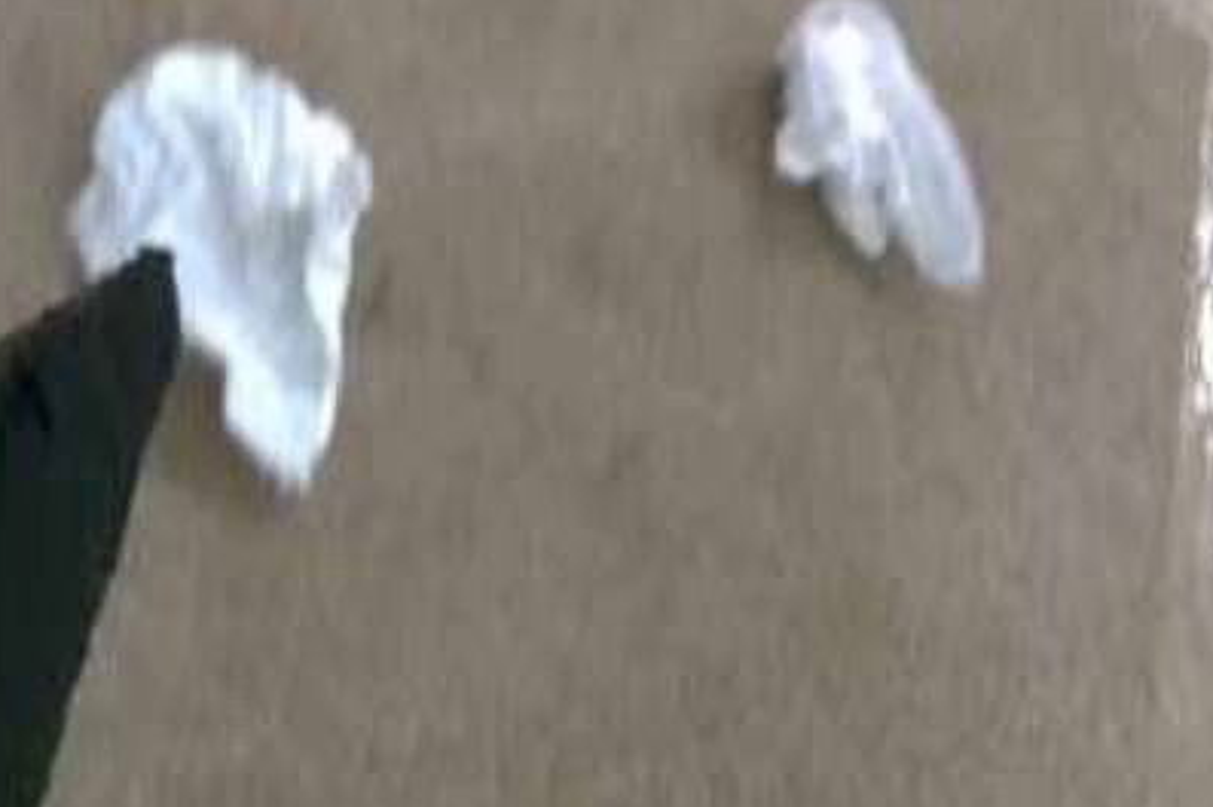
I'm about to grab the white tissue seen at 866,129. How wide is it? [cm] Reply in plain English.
I'd estimate 6.1 cm.
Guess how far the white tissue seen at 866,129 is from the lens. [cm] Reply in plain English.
58.7 cm, roughly.
